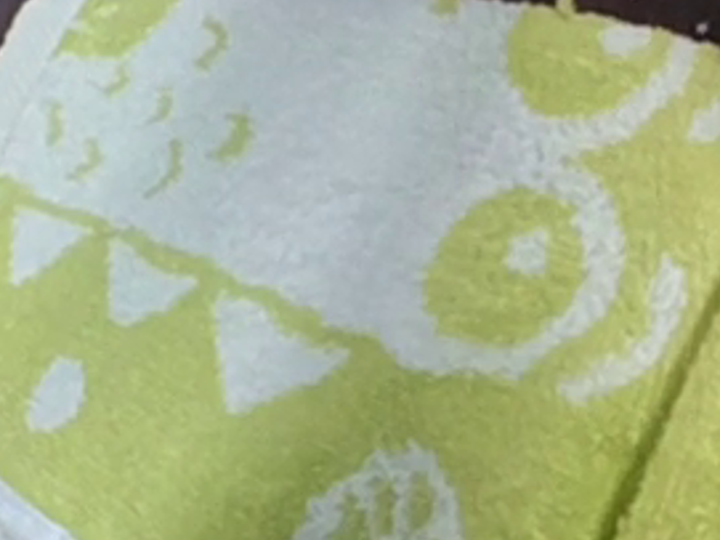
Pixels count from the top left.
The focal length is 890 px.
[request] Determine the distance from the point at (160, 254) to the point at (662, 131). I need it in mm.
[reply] That's roughly 89 mm.
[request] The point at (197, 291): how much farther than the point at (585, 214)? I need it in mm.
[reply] 30 mm more distance.
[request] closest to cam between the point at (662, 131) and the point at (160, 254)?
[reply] the point at (662, 131)
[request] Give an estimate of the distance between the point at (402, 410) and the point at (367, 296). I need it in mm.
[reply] I'd say 20 mm.
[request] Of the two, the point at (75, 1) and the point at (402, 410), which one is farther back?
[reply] The point at (75, 1) sits farther back.
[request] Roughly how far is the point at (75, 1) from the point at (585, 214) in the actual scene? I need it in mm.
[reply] They're about 138 mm apart.
